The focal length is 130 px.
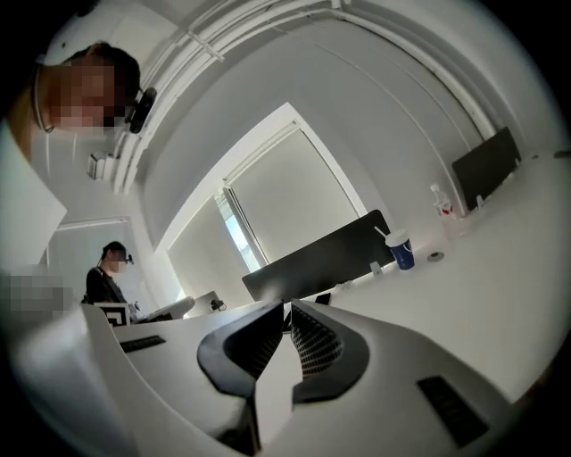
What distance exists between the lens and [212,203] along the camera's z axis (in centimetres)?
104.9

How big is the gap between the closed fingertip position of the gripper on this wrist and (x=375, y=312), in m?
0.404

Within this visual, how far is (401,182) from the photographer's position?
20.05 inches

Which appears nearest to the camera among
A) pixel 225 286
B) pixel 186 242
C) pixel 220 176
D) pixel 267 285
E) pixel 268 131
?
pixel 267 285

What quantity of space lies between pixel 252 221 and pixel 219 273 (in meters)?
0.584

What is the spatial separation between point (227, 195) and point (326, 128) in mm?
889

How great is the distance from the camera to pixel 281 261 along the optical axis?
25.72 inches

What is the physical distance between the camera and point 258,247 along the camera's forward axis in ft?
3.268

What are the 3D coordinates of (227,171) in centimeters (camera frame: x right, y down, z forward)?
(-45.3, -45.9, 95.2)

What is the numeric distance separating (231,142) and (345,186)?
771 millimetres

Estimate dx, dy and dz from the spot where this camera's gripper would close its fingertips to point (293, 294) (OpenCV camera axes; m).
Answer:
(0.042, 0.280, 0.553)

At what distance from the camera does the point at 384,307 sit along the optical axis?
321mm

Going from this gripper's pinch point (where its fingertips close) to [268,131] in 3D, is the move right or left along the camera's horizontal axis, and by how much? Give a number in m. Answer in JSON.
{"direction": "left", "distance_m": 0.114}

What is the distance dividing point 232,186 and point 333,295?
1.018 metres

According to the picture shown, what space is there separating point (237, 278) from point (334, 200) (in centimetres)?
92.6

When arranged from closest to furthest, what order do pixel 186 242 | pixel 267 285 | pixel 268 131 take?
pixel 267 285, pixel 268 131, pixel 186 242

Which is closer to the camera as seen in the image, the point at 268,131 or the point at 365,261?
the point at 365,261

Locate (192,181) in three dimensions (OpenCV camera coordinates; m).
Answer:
(-0.749, -0.392, 0.913)

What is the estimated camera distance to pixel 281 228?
91.2 cm

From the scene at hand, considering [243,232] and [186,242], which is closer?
[243,232]

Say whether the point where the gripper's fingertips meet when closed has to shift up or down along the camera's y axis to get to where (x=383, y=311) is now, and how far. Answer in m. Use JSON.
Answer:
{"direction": "down", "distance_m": 0.185}

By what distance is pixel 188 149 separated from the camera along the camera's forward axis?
92.7 centimetres

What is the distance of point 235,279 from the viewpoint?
1.044 meters

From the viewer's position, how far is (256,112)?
688 mm

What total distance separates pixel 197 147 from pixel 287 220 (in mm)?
955

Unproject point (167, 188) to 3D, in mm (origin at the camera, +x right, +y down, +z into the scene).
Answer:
(-1223, -433, 1087)

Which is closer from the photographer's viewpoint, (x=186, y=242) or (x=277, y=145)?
(x=277, y=145)
